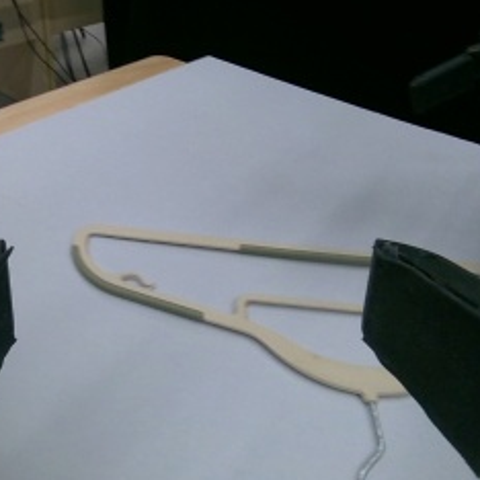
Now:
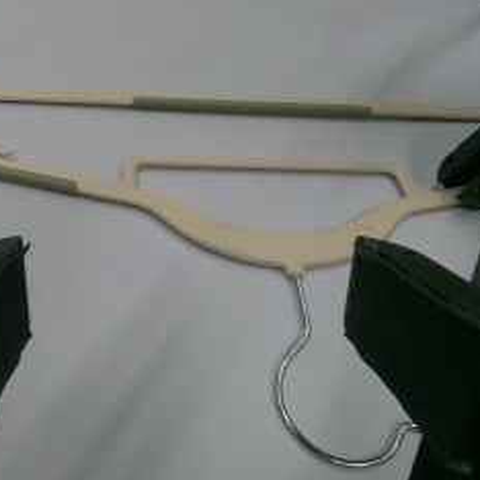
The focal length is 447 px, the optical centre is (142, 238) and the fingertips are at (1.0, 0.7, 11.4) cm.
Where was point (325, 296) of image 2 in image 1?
[395, 421]
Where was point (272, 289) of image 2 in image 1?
[351, 411]
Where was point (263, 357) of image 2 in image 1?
[344, 465]
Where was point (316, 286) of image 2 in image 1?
[388, 412]
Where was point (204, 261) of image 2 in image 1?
[297, 384]
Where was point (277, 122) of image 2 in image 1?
[354, 271]
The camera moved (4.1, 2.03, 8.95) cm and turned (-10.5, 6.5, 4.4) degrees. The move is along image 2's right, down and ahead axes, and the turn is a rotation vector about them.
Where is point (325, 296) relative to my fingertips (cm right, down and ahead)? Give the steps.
Match in image 1: (395, 421)
Lens distortion: small, but the parallax is too slight for a reliable depth
Depth by eye ≈ 19.5 cm
Right of the camera = (x - centre x) * depth / focal length = (325 - 142) * 19.5 / 447 = 8.0 cm
Down from the camera = (y - centre y) * depth / focal length = (296 - 238) * 19.5 / 447 = 2.5 cm
From the fingertips = (right, down, depth) - fingertips = (8.0, 2.5, 19.5) - (1.0, 0.7, 11.4) = (7.0, 1.8, 8.1) cm
Is that point where the fingertips would close? no
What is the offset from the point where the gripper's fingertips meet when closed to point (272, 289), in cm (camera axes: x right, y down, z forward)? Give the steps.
Match in image 1: (351, 411)
Lens distortion: small, but the parallax is too slight for a reliable depth
Depth by eye ≈ 19.6 cm
Right of the camera = (x - centre x) * depth / focal length = (272 - 142) * 19.6 / 447 = 5.7 cm
Down from the camera = (y - centre y) * depth / focal length = (289 - 238) * 19.6 / 447 = 2.2 cm
From the fingertips = (right, down, depth) - fingertips = (5.7, 2.2, 19.6) - (1.0, 0.7, 11.4) = (4.7, 1.5, 8.2) cm
Is that point where the fingertips would close? no
